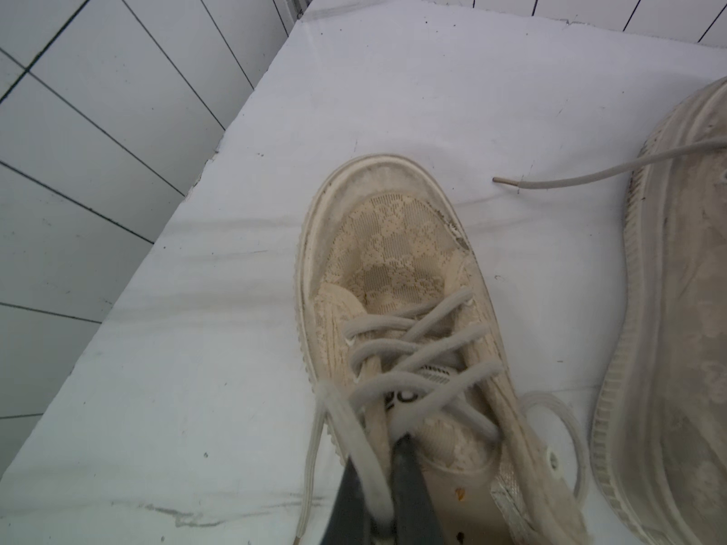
The surface at (x=74, y=258) lies at a distance from the surface at (x=358, y=368) of about 11.0 inches.
The real-world distance between the surface at (x=568, y=106) and the surface at (x=163, y=147) is approximately 13.4 inches.
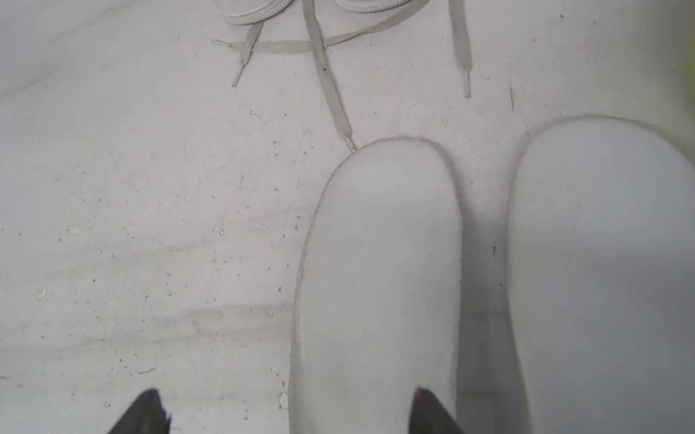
The surface at (x=9, y=183) lies at a distance from the surface at (x=298, y=431) of about 13.0 inches.
The real-world distance between the surface at (x=405, y=162) and the surface at (x=110, y=396) is approximately 8.6 inches.
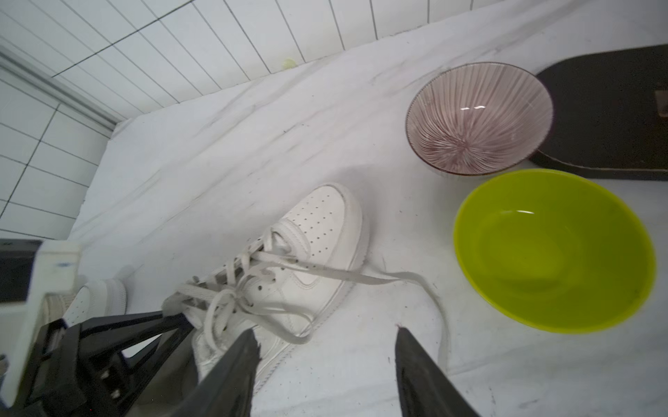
The lime-green bowl seen at (x=553, y=252) lies at a distance from the striped bowl seen at (x=477, y=115) of about 5.6 inches.
The real-world distance between the surface at (x=535, y=216) and the surface at (x=250, y=385) is approximately 10.1 inches.
